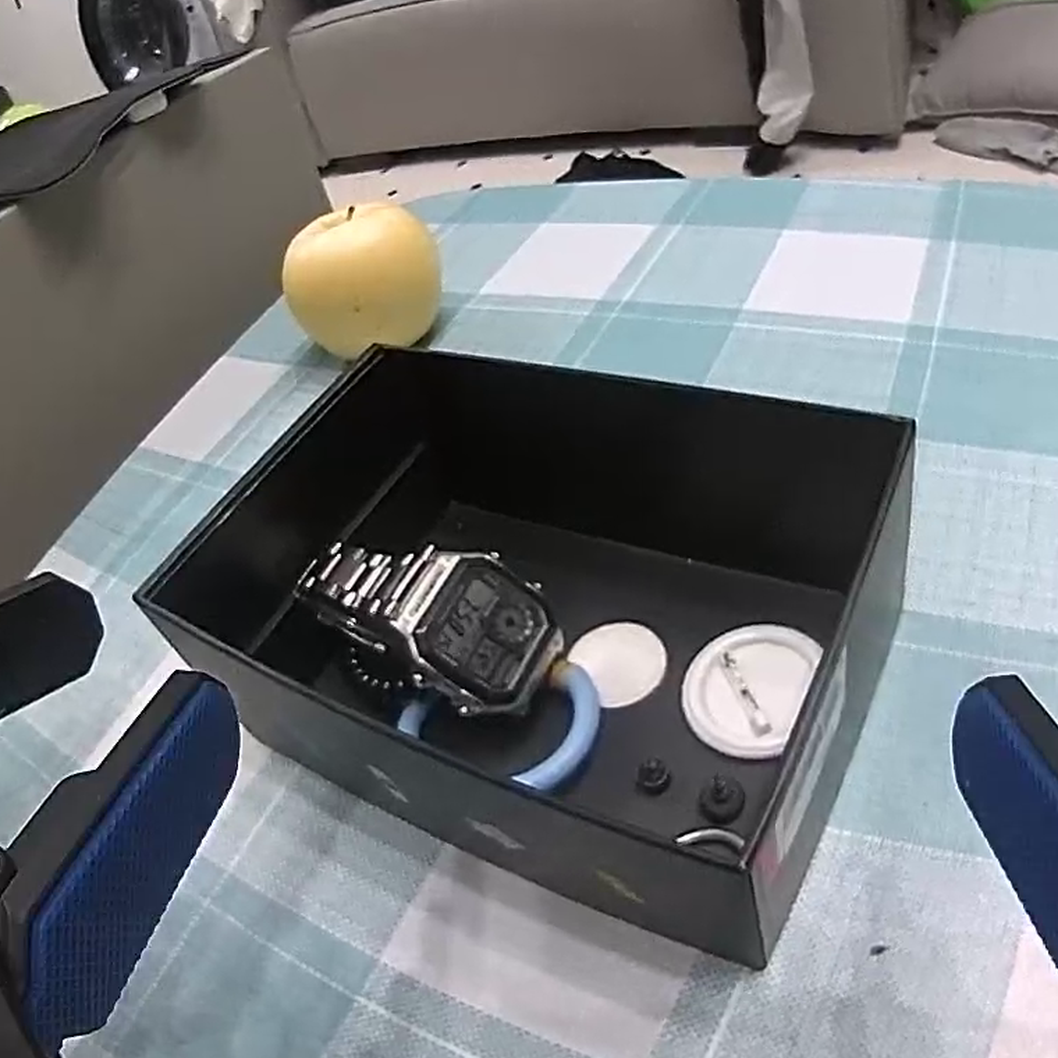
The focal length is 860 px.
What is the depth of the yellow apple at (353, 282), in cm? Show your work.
Real size ~ 7.5 cm
Edges: (282, 298), (440, 263)
Size in pixels = sqrt((440 - 282)**2 + (298 - 263)**2) = 162 px
Distance from the camera = focal length * real size / size in pixels = 860 * 7.5 / 162 = 39.8 cm
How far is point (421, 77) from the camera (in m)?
1.477
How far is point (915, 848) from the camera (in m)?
0.184
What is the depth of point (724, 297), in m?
0.389
